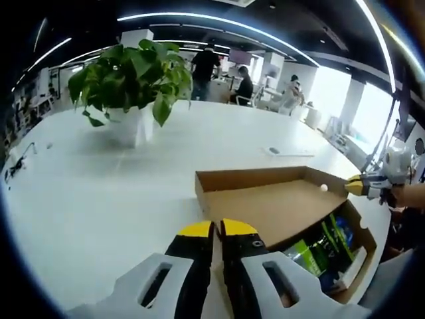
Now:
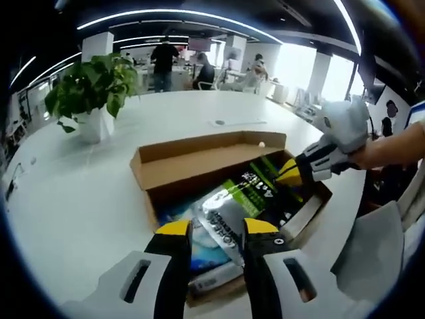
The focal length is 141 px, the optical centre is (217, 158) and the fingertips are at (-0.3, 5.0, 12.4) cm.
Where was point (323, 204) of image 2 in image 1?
[367, 258]
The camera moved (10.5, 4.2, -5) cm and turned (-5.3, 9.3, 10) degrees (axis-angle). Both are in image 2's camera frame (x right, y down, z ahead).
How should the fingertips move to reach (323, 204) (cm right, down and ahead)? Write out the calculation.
Same point in image 1: (367, 258)
Lens distortion: too large to triangulate
Depth by eye ≈ 20.4 cm
Right of the camera ≈ 20.4 cm
Down from the camera ≈ 8.9 cm
From the fingertips = (right, down, depth) - fingertips = (20.4, 8.9, 20.4) - (-0.3, 5.0, 12.4) = (20.7, 3.9, 8.0) cm
Would the fingertips close on that exact spot? no
